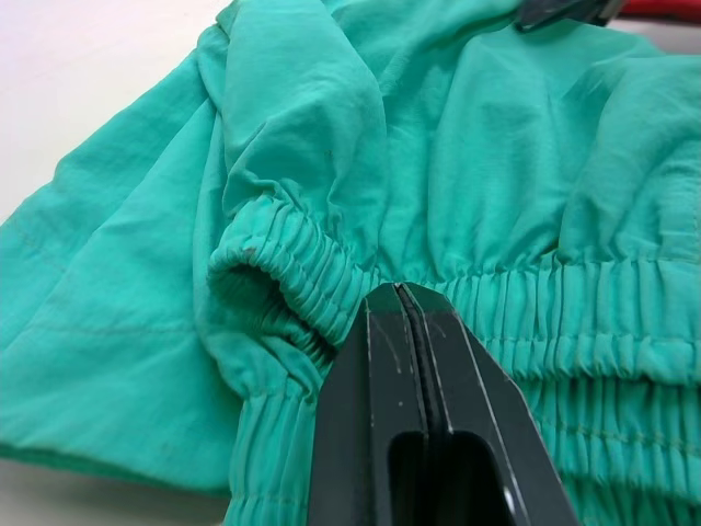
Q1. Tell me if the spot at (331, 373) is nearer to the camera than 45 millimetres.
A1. no

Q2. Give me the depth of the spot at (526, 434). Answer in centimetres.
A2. About 5.6 centimetres.

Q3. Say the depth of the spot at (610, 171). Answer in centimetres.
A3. Somewhere near 9.2 centimetres.

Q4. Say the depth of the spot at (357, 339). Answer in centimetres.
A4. 6.9 centimetres, roughly.

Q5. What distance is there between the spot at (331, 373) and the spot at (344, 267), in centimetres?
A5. ~3.5 centimetres

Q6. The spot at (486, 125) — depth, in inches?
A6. Around 4.9 inches.

